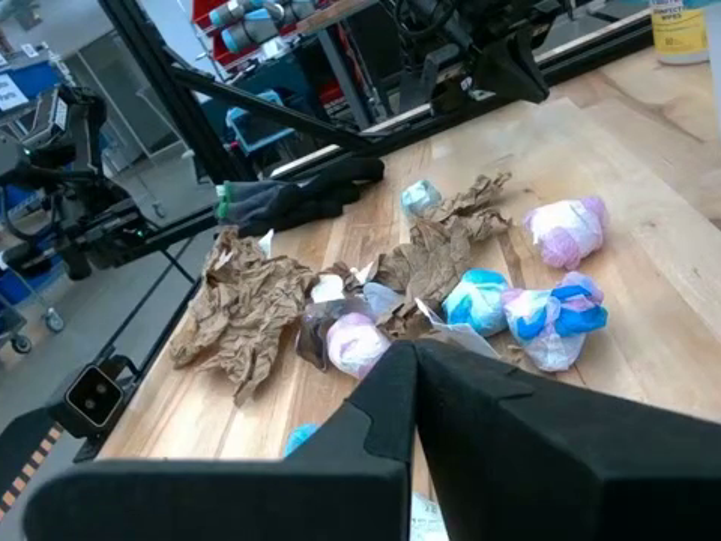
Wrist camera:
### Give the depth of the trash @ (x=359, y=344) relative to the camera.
0.328 m

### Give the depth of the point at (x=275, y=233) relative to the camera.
0.652 m

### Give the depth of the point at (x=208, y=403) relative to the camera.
0.398 m

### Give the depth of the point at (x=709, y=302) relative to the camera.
0.267 m

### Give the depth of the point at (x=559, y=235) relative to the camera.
0.335 m

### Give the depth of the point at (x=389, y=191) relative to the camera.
0.599 m

